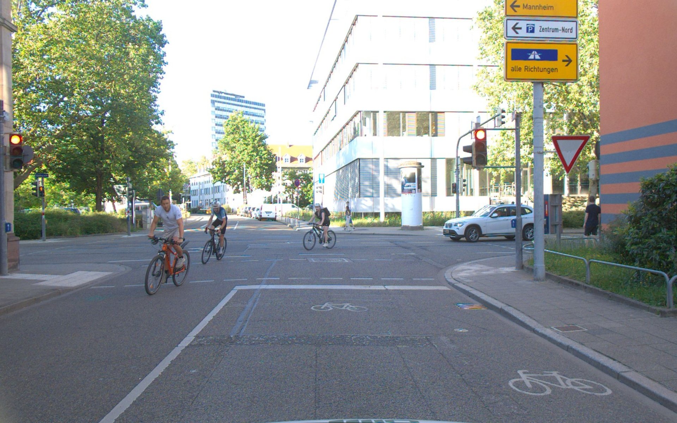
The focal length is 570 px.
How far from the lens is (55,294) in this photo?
1109 centimetres

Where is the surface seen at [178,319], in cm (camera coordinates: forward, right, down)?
(814, -237, 152)

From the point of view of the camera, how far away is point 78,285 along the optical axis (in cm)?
1269

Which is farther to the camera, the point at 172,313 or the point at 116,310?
the point at 116,310

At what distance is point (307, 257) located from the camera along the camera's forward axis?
1721 centimetres

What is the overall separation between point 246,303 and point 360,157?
3821cm

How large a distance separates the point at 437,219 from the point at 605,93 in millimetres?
23791

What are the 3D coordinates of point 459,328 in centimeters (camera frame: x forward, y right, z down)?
(754, 152, 152)

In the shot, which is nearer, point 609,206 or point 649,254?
point 649,254

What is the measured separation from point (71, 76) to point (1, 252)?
19.9 meters

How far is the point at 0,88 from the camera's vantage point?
14048mm

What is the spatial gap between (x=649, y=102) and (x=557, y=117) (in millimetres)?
27658

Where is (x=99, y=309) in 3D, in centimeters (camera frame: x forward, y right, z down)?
(960, -411, 162)

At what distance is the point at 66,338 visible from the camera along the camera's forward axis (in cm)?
735

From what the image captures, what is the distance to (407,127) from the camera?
156 feet

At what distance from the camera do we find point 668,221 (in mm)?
9025

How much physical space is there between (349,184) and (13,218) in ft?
131

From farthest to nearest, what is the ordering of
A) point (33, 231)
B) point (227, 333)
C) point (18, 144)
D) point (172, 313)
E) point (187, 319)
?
point (33, 231) → point (18, 144) → point (172, 313) → point (187, 319) → point (227, 333)

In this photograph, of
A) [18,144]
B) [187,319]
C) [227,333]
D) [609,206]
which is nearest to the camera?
[227,333]

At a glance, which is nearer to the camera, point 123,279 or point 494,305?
point 494,305

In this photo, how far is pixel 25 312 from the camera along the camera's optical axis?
9490 mm

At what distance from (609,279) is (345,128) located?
4657 cm

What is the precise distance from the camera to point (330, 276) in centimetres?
1287
